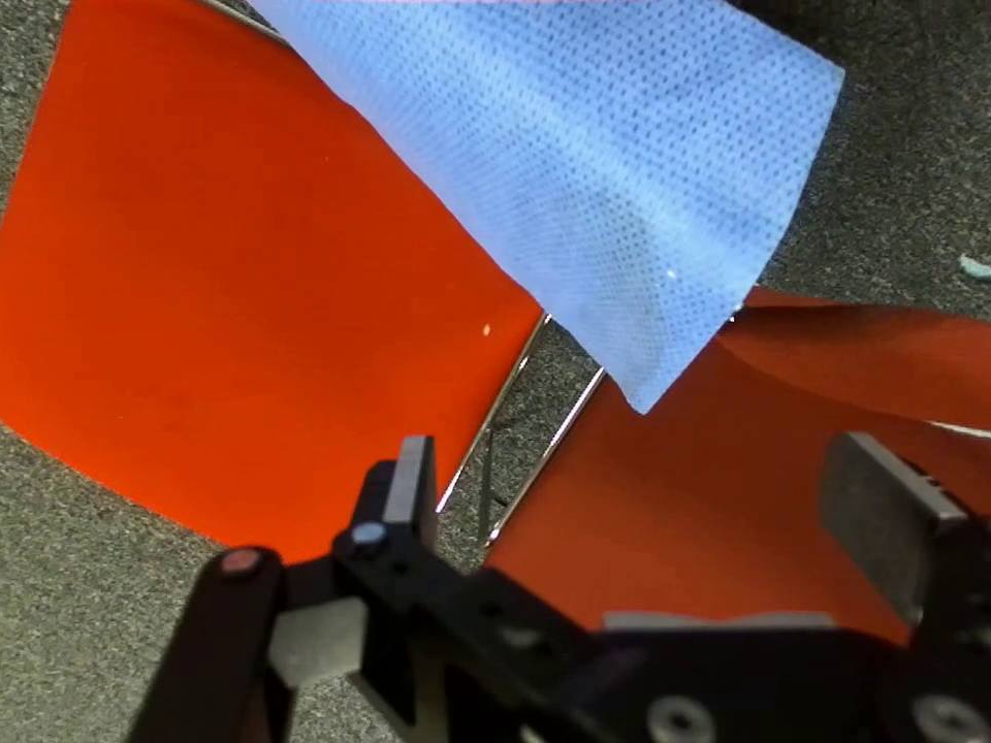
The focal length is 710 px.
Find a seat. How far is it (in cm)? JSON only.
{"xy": [253, 316], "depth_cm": 58.9}
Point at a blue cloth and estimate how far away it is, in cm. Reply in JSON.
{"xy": [606, 125], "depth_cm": 21.5}
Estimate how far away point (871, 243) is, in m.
0.930
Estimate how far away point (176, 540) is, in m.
1.225
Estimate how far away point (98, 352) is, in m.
0.610
